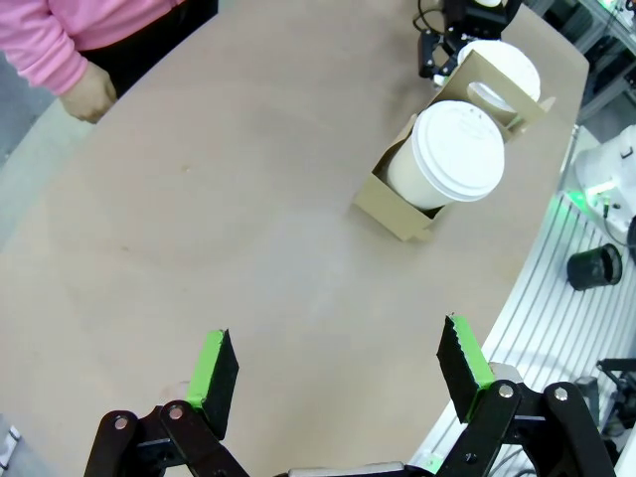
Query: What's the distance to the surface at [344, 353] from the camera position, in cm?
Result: 41.0 cm
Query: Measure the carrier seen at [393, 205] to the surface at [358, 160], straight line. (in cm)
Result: 11.6 cm
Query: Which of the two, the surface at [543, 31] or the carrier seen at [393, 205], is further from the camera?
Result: the surface at [543, 31]
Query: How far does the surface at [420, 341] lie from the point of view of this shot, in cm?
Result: 42.1 cm
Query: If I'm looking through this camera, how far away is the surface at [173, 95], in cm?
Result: 45.9 cm
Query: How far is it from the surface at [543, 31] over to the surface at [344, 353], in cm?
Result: 78.3 cm
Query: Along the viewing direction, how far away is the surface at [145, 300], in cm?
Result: 39.8 cm
